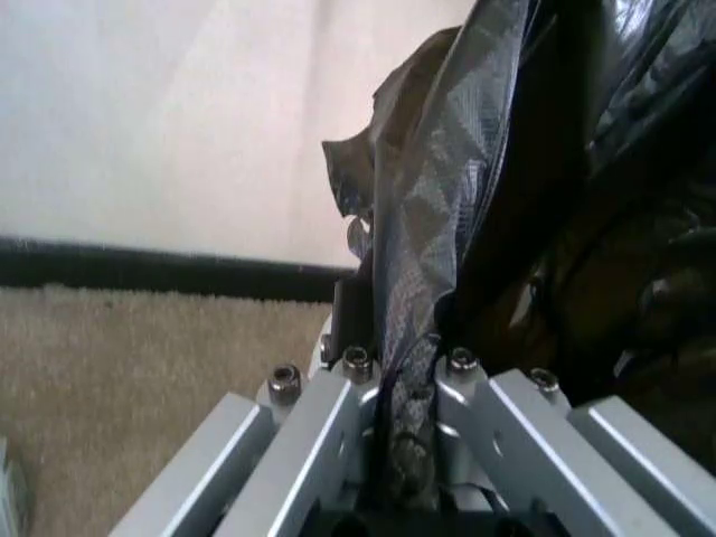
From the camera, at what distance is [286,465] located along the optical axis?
0.215 feet

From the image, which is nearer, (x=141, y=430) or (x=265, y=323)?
(x=141, y=430)

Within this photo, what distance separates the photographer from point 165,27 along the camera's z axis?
29.4 cm

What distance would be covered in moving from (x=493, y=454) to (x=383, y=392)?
0.090 feet

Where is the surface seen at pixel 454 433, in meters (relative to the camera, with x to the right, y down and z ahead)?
(0.024, 0.029, 0.088)

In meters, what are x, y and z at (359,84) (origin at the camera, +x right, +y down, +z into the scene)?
(0.004, -0.142, 0.363)

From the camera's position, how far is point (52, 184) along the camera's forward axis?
0.344 m

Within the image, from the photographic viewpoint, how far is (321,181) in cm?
42.1

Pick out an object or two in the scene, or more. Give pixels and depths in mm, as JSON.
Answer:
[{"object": "dark skirting", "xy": [147, 272], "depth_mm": 426}]

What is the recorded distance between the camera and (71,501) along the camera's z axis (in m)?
0.320

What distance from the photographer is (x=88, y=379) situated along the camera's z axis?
374 mm

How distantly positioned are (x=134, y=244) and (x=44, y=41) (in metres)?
0.168

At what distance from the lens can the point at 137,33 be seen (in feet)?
0.955

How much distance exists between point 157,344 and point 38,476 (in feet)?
0.437

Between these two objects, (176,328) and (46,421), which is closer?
(46,421)

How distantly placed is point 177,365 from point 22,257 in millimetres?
176

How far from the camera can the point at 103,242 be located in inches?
15.51

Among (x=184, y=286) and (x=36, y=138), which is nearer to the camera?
(x=36, y=138)
